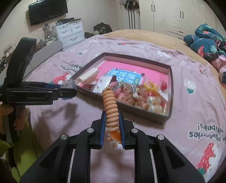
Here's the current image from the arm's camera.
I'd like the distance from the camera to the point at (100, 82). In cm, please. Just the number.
25.3

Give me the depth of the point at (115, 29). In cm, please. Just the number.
255.5

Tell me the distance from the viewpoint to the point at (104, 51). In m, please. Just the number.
0.452

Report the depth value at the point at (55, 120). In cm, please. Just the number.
19.5

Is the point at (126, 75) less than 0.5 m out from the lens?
Yes

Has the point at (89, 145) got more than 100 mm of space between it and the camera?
No

